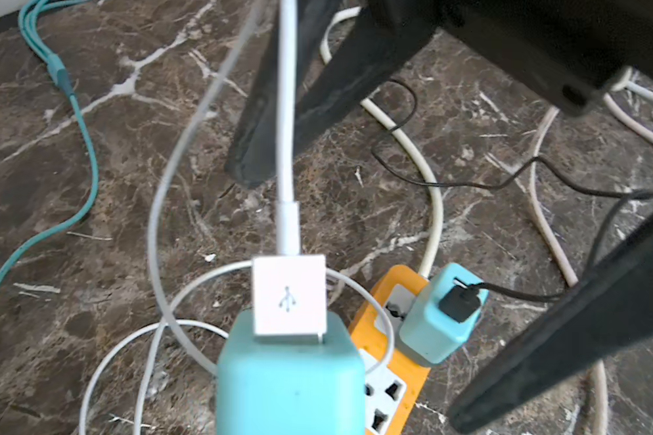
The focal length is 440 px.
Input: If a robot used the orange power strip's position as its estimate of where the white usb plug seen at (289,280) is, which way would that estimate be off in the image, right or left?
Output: Right.
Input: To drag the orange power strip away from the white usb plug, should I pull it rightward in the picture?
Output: Yes.
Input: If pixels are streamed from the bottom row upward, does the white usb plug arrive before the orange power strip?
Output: No.
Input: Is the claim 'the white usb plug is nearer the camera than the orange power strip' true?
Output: Yes.
